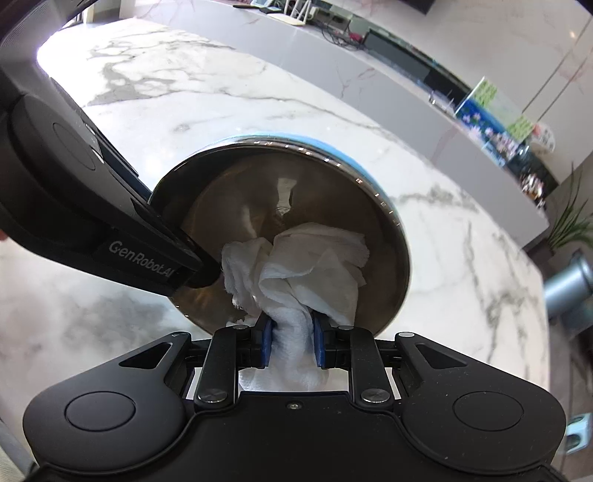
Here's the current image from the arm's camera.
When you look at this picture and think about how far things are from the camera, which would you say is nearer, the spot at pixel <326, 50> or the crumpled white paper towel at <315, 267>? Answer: The crumpled white paper towel at <315, 267>.
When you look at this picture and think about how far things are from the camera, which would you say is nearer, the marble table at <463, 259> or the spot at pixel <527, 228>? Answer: The marble table at <463, 259>.
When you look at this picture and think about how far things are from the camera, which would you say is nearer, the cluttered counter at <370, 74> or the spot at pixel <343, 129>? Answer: The spot at pixel <343, 129>.
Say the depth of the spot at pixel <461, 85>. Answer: 109.3 centimetres.
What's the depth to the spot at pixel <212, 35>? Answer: 123.5 centimetres.
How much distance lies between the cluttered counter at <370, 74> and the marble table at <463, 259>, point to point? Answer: 114.5 centimetres.
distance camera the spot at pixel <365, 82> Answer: 112.1 centimetres.
